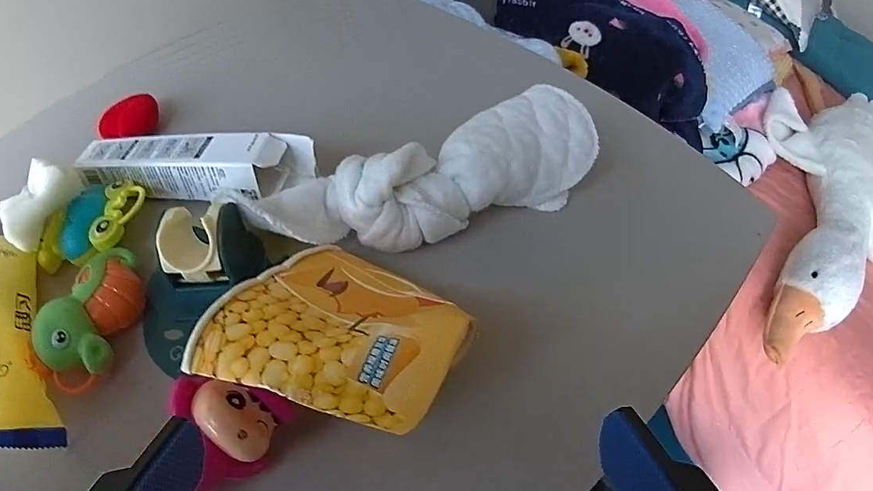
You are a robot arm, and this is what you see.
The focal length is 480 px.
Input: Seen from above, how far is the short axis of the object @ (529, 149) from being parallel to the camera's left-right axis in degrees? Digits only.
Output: 56
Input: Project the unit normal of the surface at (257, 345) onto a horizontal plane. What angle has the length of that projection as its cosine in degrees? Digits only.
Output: 76
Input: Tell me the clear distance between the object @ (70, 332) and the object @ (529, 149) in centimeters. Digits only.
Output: 5.9
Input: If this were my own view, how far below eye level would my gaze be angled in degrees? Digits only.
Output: 50
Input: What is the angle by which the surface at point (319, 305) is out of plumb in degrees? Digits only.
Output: 57
